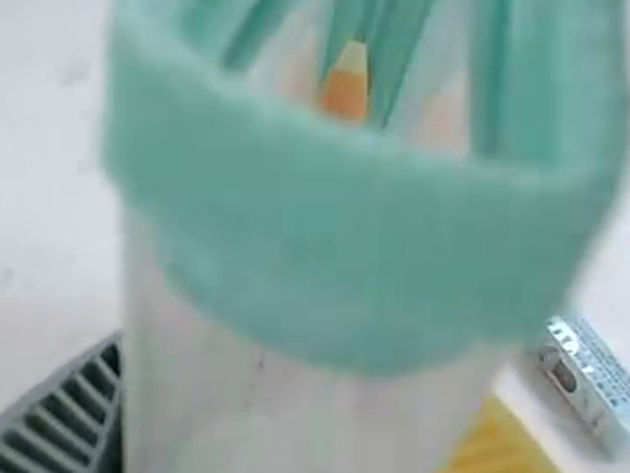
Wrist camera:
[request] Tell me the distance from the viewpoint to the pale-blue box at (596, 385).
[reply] 258 millimeters
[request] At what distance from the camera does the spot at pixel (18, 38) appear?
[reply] 366 millimeters
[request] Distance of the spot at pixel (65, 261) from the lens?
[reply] 285 millimeters
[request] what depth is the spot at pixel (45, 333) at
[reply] 265 millimeters
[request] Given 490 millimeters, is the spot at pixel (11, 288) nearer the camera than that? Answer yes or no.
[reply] yes
